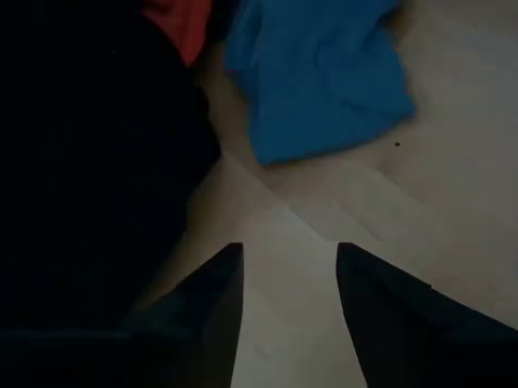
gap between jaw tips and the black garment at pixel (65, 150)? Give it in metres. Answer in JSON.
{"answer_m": 0.123}
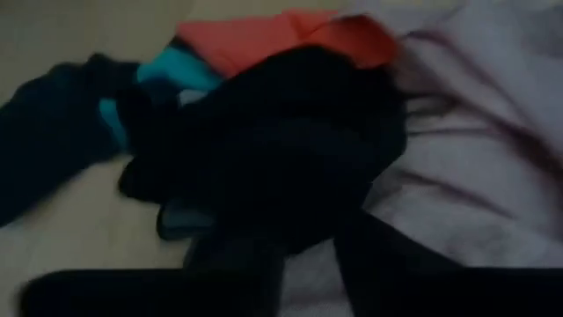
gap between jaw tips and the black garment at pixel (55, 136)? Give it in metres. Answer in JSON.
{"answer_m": 0.165}
